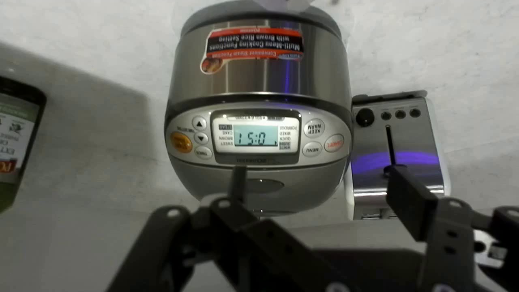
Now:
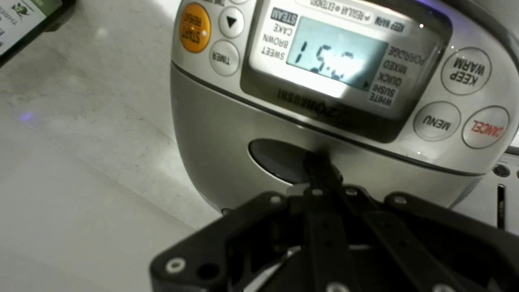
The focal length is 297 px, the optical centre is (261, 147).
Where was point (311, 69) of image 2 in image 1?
[248, 144]
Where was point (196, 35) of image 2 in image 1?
[184, 146]
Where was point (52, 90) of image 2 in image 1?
[45, 165]
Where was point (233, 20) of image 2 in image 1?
[202, 137]
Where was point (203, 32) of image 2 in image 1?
[188, 144]
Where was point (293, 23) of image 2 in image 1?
[231, 128]
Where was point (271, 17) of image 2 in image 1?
[219, 129]
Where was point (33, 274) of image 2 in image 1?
out of view
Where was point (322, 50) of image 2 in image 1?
[250, 134]
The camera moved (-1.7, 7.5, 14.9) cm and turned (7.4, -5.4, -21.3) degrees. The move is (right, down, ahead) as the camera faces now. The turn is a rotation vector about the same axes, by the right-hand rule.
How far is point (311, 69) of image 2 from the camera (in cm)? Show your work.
In image 1: (248, 144)
Lens distortion: small
With the camera's turn undone = (248, 144) rotated by (-7.4, 5.4, 21.3) degrees = (270, 182)
Disparity in y = 182 − 69 = 113 px
Pixels from centre = 182 − 147 = 35 px
Depth = (focal length × move down − pixels from centre × move ahead) / disparity = (297 × 7.5 − 35 × 14.9) / 113 = (2227.5 − 521.5) / 113 = 1706 / 113 = 15.1 cm
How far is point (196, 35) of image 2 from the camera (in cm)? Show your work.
In image 1: (184, 146)
Lens distortion: small
With the camera's turn undone = (184, 146) rotated by (-7.4, 5.4, 21.3) degrees = (211, 161)
Disparity in y = 161 − 35 = 126 px
Pixels from centre = 161 − 147 = 14 px
Depth = (focal length × move down − pixels from centre × move ahead) / disparity = (297 × 7.5 − 14 × 14.9) / 126 = (2227.5 − 208.6) / 126 = 2018.9 / 126 = 16.0 cm
